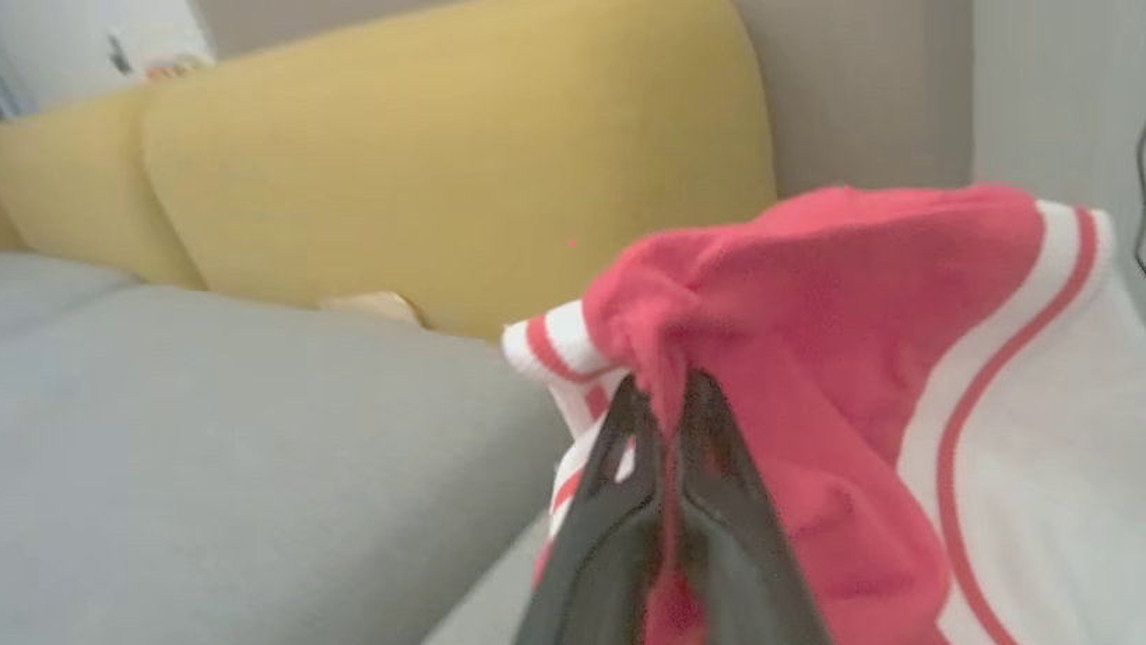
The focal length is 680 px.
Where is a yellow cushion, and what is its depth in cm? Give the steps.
Location: (432, 157)
Endpoints: (427, 12), (500, 326)
Size in the image = sqrt((500 - 427)^2 + (326 - 12)^2) = 322 px
Physical size ≈ 36.9 cm
Distance = focal length * physical size / size in the image = 680 * 36.9 / 322 = 77.9 cm
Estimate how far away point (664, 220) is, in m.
0.670
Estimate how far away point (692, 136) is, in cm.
68.2
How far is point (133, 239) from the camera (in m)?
1.397
